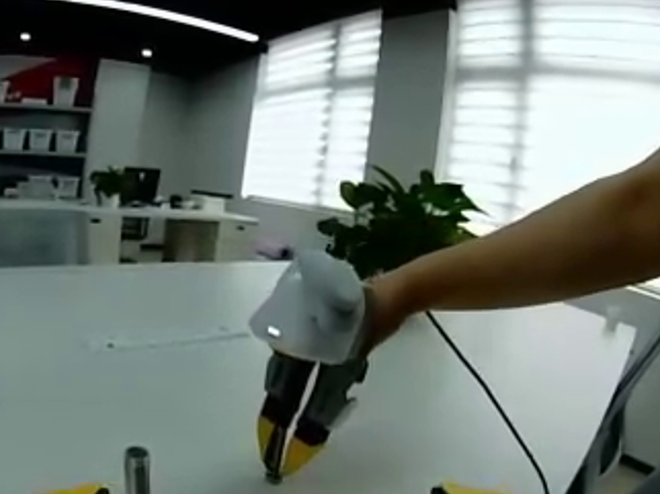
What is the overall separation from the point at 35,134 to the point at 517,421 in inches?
202.00

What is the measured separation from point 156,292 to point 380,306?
0.73 meters

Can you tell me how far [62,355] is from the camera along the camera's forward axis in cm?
51.0

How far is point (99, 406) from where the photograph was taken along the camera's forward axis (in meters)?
0.41

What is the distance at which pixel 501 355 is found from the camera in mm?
901

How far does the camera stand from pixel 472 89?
2749mm

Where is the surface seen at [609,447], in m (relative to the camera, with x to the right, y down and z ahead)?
(0.810, 0.507, 0.932)

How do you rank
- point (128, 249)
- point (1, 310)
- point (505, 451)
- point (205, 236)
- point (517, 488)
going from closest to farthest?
point (517, 488) < point (505, 451) < point (1, 310) < point (205, 236) < point (128, 249)

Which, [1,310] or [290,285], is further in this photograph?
[1,310]

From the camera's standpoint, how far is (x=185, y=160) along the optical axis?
554.2 centimetres

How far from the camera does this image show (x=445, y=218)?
3.427 ft

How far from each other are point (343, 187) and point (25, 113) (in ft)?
15.16

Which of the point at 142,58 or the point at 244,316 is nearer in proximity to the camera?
the point at 244,316

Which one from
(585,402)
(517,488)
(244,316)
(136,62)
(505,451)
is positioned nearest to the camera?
(517,488)

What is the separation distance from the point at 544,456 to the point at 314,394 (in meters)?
0.36

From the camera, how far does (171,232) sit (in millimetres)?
3684

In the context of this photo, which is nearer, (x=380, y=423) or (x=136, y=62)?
(x=380, y=423)

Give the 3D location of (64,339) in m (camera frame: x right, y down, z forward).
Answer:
(-0.406, 0.135, 0.567)

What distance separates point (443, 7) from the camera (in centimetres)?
284.4

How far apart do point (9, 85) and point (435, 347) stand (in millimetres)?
5176

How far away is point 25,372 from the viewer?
436 millimetres

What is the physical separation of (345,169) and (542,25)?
2001 mm

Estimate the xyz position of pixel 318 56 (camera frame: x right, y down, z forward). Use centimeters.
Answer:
(-4.9, -184.6, 392.6)
